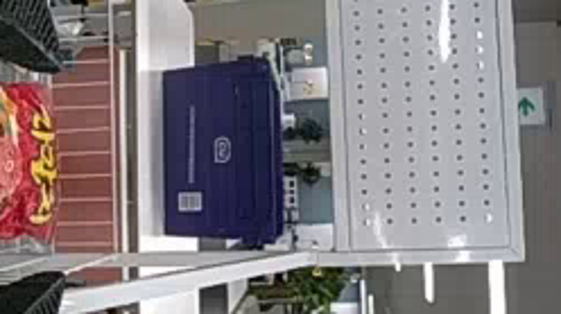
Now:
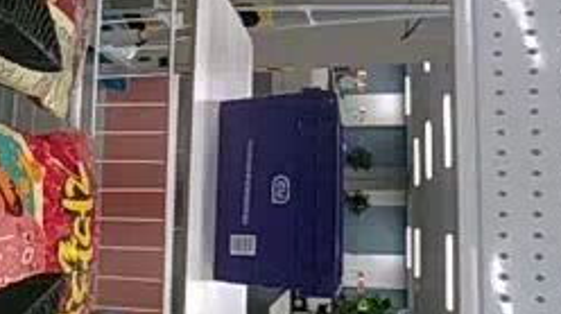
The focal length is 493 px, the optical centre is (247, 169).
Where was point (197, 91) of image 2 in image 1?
[141, 62]
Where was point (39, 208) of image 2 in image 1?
[15, 134]
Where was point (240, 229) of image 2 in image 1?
[187, 187]
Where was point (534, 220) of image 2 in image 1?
[384, 135]
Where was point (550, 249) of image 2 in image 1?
[394, 154]
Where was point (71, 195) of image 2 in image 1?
[37, 127]
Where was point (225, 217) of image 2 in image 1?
[172, 177]
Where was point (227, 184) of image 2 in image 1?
[173, 147]
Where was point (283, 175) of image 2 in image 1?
[224, 136]
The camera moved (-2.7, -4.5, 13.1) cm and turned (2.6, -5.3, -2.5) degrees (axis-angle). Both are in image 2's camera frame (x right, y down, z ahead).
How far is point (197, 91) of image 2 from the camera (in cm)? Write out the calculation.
Match in image 1: (141, 62)
Lens distortion: small
Without the rotation = (141, 62) rotated by (-2.6, 5.3, 2.5) degrees = (193, 83)
Parallax in y = 83 - 91 = -8 px, too small to triangulate
Depth ~ 124.0 cm
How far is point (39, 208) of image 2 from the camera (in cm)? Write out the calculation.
Match in image 1: (15, 134)
Lens distortion: small
Without the rotation = (15, 134) rotated by (-2.6, 5.3, 2.5) degrees = (70, 149)
Parallax in y = 149 - 208 = -59 px
Pixels from centre = 149 - 169 = -20 px
Depth = (focal length * move down - pixels from centre * move ahead) / parallax = (493 * (-4.5) - (-20) * 13.1) / (-59) = (-2218.5 - (-262)) / (-59) = -1956.5 / (-59) = 33.2 cm
